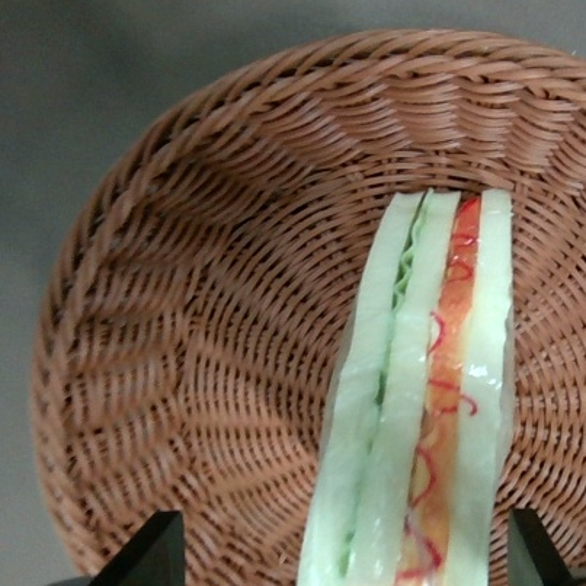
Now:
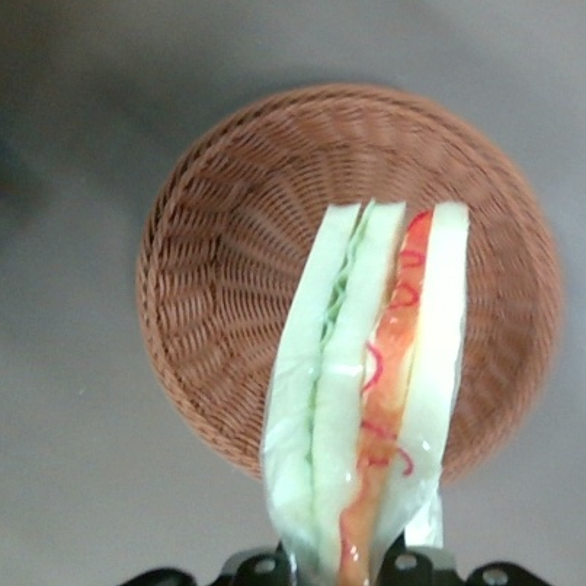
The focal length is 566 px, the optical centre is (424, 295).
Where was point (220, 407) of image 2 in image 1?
hidden
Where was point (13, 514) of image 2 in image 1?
out of view
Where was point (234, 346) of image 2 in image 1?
[200, 451]
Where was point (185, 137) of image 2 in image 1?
[178, 85]
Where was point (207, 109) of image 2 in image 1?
[225, 44]
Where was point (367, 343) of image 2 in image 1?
moved
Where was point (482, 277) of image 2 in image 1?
out of view
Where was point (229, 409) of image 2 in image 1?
hidden
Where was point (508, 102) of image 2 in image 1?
out of view
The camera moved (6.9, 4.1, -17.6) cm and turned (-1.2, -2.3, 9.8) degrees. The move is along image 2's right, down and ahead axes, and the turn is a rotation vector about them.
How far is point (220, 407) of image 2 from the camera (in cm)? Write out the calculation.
Match in image 1: hidden, so can't triangulate
Estimated depth ≈ 42.3 cm
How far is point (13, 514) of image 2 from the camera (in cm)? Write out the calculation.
Match in image 1: out of view, so can't triangulate
Estimated depth ≈ 48.7 cm
